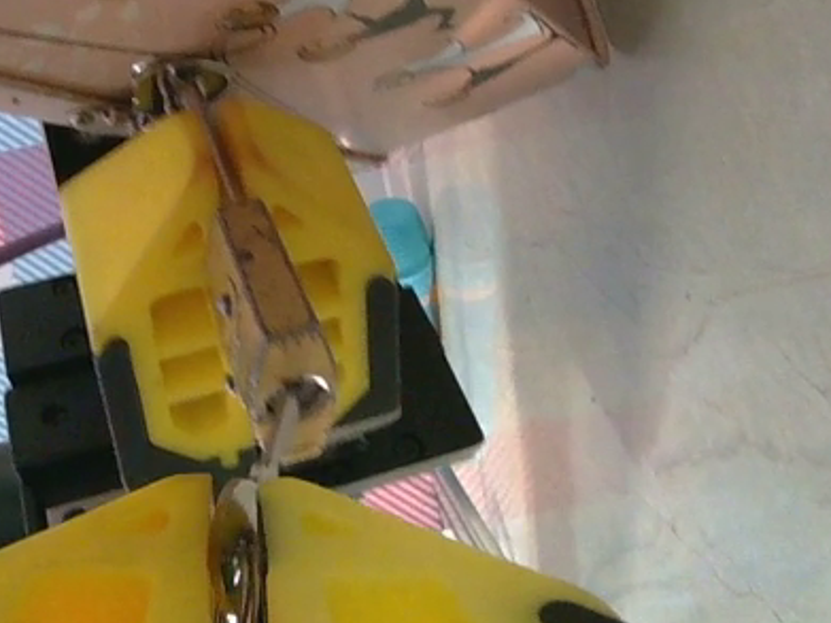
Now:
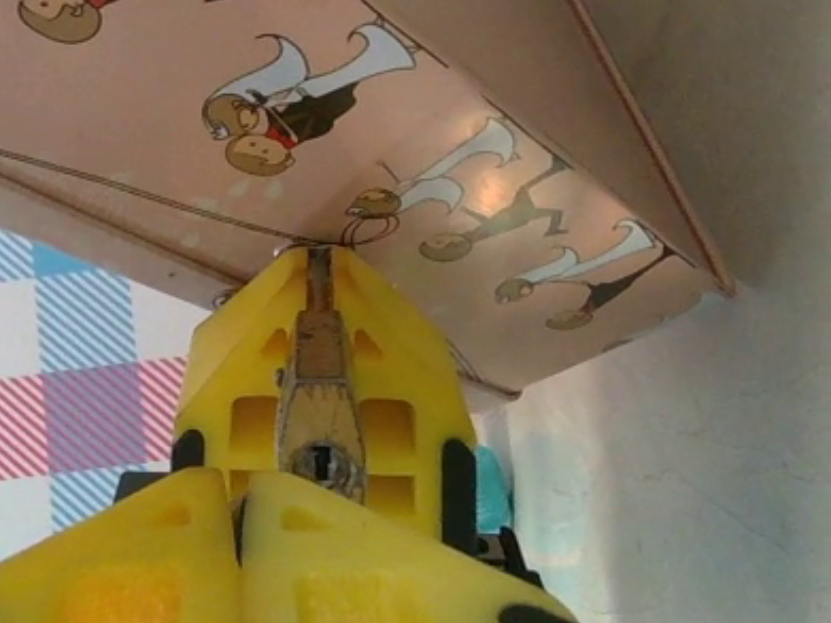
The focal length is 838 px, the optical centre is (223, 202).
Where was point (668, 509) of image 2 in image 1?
[550, 273]
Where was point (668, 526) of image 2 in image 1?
[550, 287]
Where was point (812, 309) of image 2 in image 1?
[668, 118]
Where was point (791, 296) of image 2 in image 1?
[652, 102]
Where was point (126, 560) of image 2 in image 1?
on the gripper
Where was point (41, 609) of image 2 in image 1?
on the gripper
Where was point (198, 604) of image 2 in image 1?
on the gripper
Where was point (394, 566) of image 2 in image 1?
on the gripper
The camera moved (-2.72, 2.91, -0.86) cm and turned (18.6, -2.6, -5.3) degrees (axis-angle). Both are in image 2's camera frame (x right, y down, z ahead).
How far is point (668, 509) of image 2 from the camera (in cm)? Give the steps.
Match in image 1: (550, 273)
Lens distortion: small
Without the rotation = (550, 273) rotated by (-18.6, 2.6, 5.3) degrees = (606, 607)
Parallax in y = 607 - 509 = 98 px
Pixels from centre = 607 - 202 = 405 px
Depth = (focal length * move down - pixels from centre * move ahead) / parallax = (838 * 2.91 - 405 * (-0.86)) / 98 = (2438.58 - (-348.3)) / 98 = 2786.88 / 98 = 28.4 cm
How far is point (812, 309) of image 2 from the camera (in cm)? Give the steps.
Match in image 1: (668, 118)
Lens distortion: small
Without the rotation = (668, 118) rotated by (-18.6, 2.6, 5.3) degrees = (725, 441)
Parallax in y = 441 - 309 = 132 px
Pixels from centre = 441 - 202 = 239 px
Depth = (focal length * move down - pixels from centre * move ahead) / parallax = (838 * 2.91 - 239 * (-0.86)) / 132 = (2438.58 - (-205.54)) / 132 = 2644.12 / 132 = 20.0 cm
